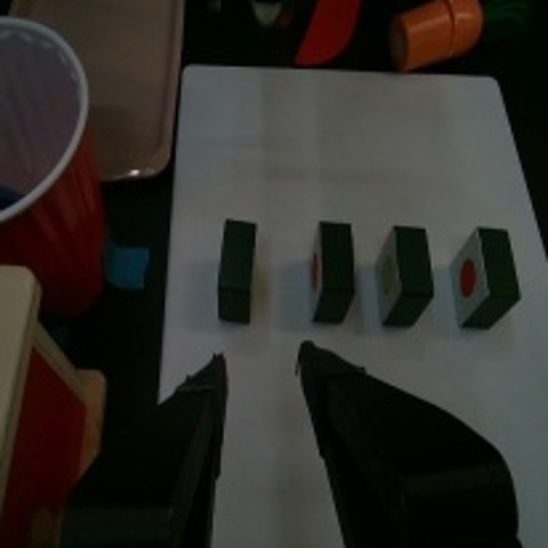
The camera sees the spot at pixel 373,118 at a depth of 331 millimeters.
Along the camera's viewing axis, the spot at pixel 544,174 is 325 millimeters out.
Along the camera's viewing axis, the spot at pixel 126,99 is 322 millimeters out.
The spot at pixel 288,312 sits 265 millimeters from the camera.
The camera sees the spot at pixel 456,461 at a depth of 74 millimeters.
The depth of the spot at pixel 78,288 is 233 millimeters.
